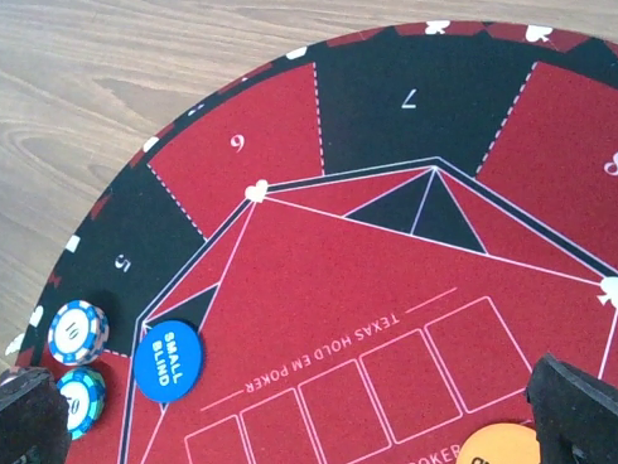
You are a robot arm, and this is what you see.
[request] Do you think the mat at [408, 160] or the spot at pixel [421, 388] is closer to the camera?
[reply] The spot at pixel [421, 388].
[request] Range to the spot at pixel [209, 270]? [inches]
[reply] 12.3 in.
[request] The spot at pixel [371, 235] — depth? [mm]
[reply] 281 mm.
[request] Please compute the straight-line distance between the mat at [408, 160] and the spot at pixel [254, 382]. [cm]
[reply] 15.4 cm.
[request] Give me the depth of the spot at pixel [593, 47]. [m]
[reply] 0.270 m.
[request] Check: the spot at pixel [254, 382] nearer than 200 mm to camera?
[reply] No.
